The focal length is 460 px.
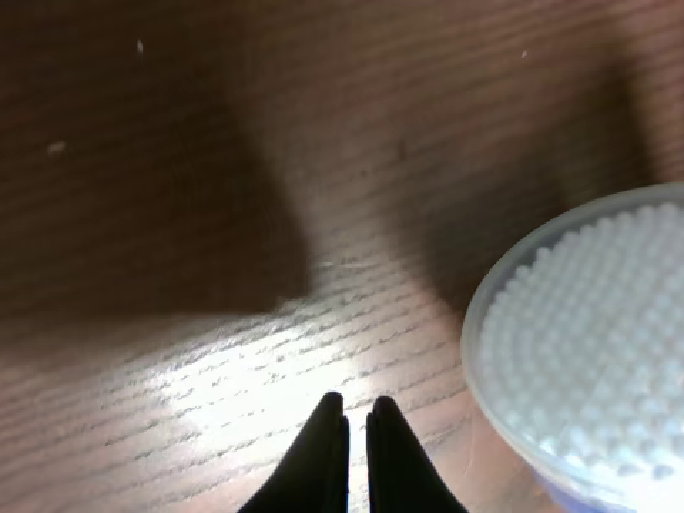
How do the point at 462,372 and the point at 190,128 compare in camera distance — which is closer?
the point at 190,128

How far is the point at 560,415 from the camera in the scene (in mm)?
95

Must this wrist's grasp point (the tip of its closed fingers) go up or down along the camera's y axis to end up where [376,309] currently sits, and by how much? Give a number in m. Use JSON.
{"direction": "up", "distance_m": 0.020}

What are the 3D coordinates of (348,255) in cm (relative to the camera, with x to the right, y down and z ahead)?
(0.2, 0.0, 11.5)

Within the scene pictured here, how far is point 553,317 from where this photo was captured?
105mm

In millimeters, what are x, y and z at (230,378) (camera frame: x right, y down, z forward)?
(-28, 30, 115)

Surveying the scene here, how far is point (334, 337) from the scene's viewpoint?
0.121 m

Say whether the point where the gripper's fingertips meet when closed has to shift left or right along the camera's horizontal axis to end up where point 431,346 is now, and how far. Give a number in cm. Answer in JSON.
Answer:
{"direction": "right", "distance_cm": 2.3}

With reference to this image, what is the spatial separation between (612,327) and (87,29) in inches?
4.71

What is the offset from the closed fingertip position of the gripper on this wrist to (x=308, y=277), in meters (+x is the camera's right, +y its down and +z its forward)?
(-0.010, -0.029, 0.018)

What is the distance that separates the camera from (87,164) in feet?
0.302

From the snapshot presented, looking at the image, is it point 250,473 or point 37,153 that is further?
point 250,473

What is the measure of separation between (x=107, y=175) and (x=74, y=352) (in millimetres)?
40

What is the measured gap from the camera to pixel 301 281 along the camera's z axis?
113 mm

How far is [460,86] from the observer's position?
110mm

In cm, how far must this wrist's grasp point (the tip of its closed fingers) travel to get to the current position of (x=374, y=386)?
3.5

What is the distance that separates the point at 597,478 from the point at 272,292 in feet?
0.261

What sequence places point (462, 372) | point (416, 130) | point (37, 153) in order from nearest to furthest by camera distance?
point (37, 153) → point (416, 130) → point (462, 372)

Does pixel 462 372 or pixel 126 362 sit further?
pixel 462 372

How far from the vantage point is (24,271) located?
94mm

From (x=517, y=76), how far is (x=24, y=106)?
10.7 cm

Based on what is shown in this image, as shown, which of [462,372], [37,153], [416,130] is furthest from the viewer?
[462,372]

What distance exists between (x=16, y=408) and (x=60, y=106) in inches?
2.59

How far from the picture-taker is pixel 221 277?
10.7 centimetres

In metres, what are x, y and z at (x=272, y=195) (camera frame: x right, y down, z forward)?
(-0.015, -0.014, 0.105)

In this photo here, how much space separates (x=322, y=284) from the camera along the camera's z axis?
115mm

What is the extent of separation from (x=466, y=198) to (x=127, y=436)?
103mm
